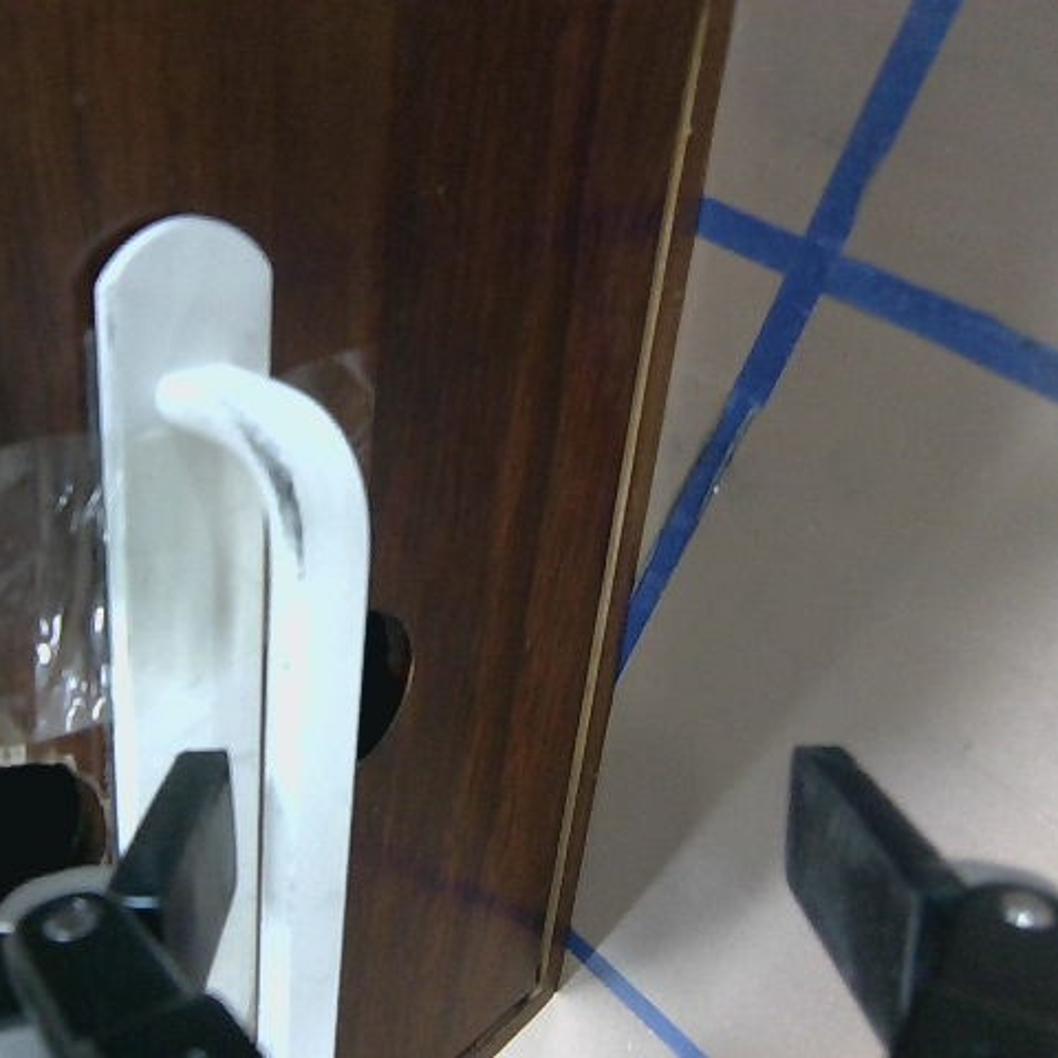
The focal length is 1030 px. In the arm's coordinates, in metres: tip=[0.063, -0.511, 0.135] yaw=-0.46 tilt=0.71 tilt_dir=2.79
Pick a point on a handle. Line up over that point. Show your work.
Handle: at (309, 664)
Where the gripper would land: (839, 562)
Offset right in the picture ≈ -0.015 m
Offset up in the picture ≈ 0.024 m (as if seen from straight overhead; perspective puts the point's pixel below the landing spot)
Picture right, in the arm's axes = (cos(yaw), sin(yaw)) = (cos(-0.46), sin(-0.46)) = (0.896, -0.444)
Picture up, in the arm's axes = (-sin(yaw), cos(yaw)) = (0.444, 0.896)
Move = offset right × picture right + offset up × picture up = -0.015 × (0.896, -0.444) + 0.024 × (0.444, 0.896) = (-0.003, 0.028) m
Goal = tip + move = (0.063, -0.511) + (-0.003, 0.028) = (0.060, -0.483) m
Distance to move = √((-0.003)² + 0.028²) = 0.028 m
Already lined up (within 0.02 m)? 0.028 ≥ 0.02, so no
